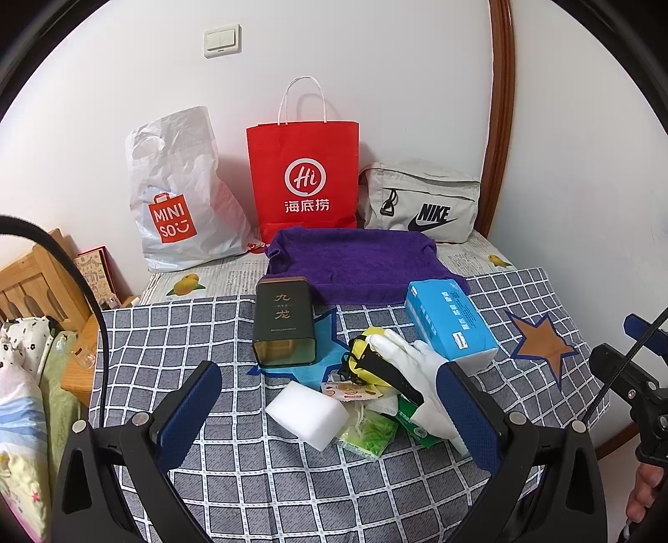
- Report the depth value at the blue tissue pack @ (x=449, y=321).
(1) 33 cm
(2) 23 cm
- 1
- camera to the Miniso plastic bag @ (x=179, y=196) distance pls
(1) 39 cm
(2) 84 cm
- 1
- Of the grey Nike bag @ (x=421, y=204) and the dark green tin @ (x=284, y=323), which lies nearer to the camera?
(1) the dark green tin
(2) the grey Nike bag
- 1
- What's the camera's distance to the white glove @ (x=411, y=367)?
(1) 53 cm
(2) 27 cm
- 2
